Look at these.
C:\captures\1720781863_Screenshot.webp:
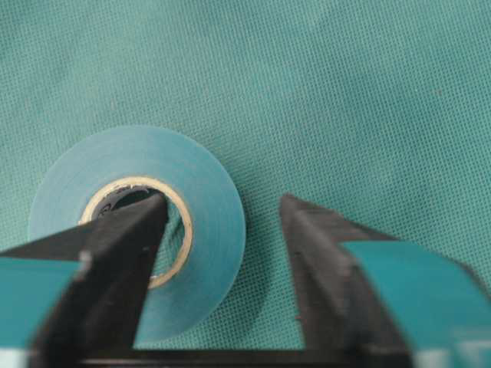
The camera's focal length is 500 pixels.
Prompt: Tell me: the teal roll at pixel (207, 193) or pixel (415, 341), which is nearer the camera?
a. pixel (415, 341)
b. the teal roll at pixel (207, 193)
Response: a.

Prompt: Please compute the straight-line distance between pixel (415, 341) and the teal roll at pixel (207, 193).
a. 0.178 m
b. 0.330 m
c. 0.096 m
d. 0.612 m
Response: c.

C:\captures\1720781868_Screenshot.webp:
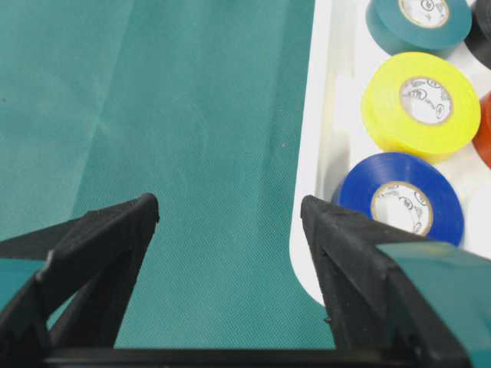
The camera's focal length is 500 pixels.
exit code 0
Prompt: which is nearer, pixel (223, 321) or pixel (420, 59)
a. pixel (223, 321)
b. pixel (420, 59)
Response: a.

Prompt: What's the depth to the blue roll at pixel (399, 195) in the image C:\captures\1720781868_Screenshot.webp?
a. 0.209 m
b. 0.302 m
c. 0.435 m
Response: b.

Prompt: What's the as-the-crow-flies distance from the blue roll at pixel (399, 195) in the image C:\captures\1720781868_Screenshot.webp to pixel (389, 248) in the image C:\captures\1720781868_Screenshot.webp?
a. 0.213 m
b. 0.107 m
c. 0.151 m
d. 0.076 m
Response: a.

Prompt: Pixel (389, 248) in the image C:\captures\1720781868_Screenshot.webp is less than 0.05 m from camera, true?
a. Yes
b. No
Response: b.

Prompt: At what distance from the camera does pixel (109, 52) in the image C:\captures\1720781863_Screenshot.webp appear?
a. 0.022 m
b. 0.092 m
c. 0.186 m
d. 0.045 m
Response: c.

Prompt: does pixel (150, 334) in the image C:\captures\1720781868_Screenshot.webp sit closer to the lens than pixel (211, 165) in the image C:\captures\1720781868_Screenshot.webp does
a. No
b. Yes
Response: b.

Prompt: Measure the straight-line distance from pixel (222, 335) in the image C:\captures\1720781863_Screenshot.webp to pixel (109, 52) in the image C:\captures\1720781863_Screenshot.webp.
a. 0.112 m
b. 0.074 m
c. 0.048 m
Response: a.

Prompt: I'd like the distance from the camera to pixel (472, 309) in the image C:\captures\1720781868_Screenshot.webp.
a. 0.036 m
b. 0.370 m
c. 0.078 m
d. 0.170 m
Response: c.

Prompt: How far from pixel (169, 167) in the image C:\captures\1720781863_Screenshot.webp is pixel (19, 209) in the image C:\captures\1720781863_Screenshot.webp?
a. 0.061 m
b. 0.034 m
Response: a.

